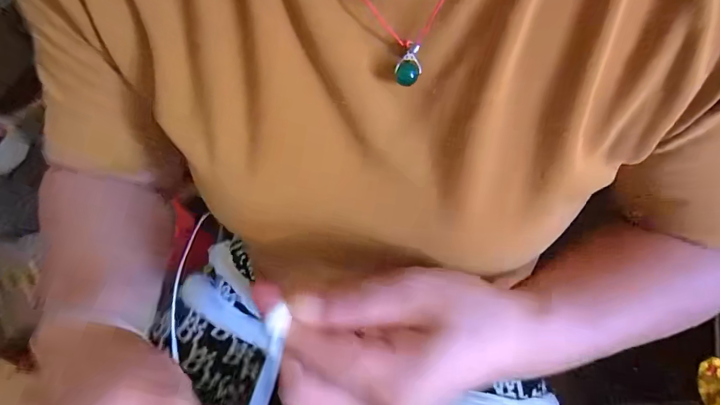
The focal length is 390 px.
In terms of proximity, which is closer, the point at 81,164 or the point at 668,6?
the point at 668,6

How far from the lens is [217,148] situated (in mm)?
209

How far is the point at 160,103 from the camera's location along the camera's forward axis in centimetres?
20.4

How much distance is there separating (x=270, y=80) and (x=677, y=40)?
6.67 inches

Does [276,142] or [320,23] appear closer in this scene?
[320,23]

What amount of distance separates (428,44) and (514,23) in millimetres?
35

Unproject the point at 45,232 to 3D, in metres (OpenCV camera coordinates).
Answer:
(-0.217, 0.021, 0.271)

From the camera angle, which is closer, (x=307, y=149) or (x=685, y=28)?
(x=685, y=28)

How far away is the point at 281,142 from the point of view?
0.203 meters

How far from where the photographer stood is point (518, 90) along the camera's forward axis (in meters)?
0.169

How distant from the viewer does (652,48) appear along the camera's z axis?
0.154 m

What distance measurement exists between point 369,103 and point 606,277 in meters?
0.165

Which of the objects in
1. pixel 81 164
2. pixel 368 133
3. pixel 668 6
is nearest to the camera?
pixel 668 6

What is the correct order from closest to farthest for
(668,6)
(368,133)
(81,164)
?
(668,6)
(368,133)
(81,164)

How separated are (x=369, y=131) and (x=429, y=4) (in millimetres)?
62

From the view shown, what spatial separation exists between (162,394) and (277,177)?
11.0cm

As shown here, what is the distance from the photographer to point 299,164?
0.679 ft

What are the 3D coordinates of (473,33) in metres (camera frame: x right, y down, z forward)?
(0.047, -0.070, 0.162)

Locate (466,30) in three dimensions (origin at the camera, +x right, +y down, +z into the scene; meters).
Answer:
(0.044, -0.071, 0.162)

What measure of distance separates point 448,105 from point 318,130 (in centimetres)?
6.5

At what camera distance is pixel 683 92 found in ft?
0.531

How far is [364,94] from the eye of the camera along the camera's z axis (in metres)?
0.188

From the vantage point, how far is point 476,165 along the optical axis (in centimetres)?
18.7
